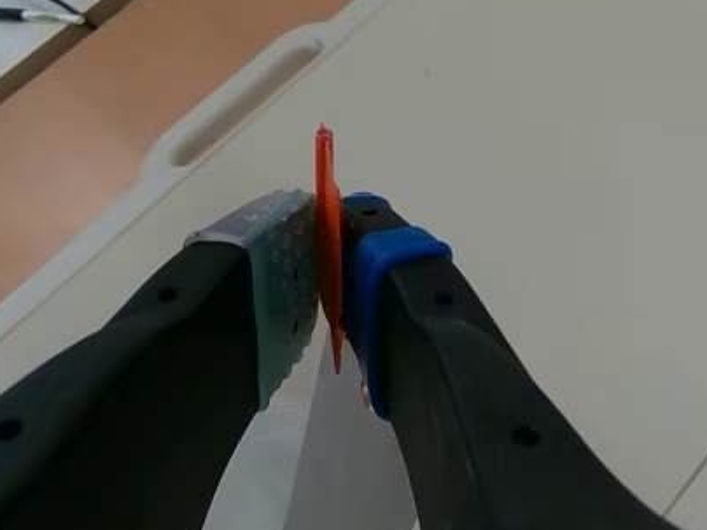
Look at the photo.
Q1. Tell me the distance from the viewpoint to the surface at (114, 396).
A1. Somewhere near 3 in.

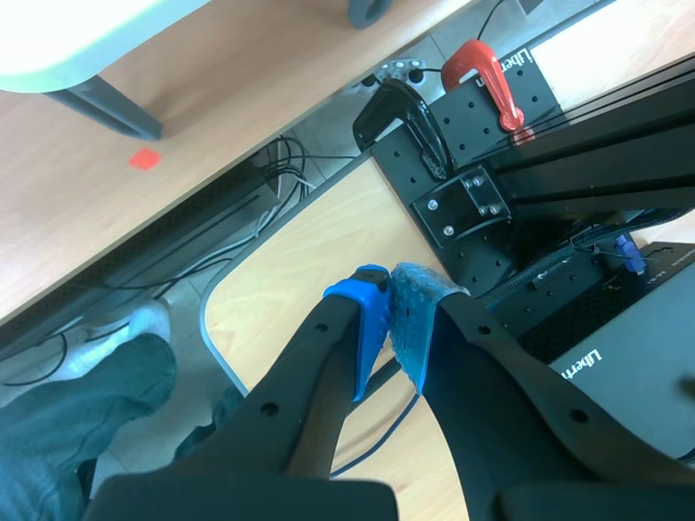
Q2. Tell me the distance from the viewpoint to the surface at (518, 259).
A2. Somewhere near 17 in.

